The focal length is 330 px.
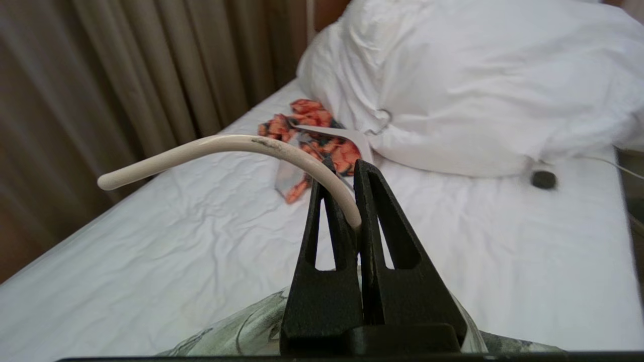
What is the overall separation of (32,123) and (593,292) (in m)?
1.921

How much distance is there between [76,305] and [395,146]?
32.53 inches

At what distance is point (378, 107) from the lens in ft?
3.128

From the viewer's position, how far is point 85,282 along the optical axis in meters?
0.690

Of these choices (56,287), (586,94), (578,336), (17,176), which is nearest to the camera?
(578,336)

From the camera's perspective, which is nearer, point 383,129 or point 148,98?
point 383,129

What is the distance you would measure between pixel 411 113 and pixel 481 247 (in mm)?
393

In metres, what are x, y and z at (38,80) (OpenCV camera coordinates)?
(-1.127, -0.404, 1.270)

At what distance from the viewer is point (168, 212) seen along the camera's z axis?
0.858 metres

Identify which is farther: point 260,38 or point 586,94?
point 260,38

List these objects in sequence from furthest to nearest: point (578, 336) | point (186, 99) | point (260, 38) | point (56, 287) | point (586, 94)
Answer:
point (260, 38) → point (186, 99) → point (586, 94) → point (56, 287) → point (578, 336)

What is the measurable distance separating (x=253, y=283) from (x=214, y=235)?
18.1 centimetres

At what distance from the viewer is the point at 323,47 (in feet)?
3.964

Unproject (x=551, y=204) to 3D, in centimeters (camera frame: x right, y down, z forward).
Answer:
(57.7, 5.8, 81.0)

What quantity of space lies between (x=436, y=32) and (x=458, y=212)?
491mm

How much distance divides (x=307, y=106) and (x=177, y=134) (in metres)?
0.901

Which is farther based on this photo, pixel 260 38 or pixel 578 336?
pixel 260 38

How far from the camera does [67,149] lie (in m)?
1.445

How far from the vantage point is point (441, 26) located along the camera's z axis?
88.6 cm

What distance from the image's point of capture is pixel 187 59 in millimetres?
1595

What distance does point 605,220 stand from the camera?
77.0 centimetres

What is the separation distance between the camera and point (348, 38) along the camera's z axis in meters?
1.014

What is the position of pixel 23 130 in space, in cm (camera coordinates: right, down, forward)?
(-122.0, -20.8, 130.5)
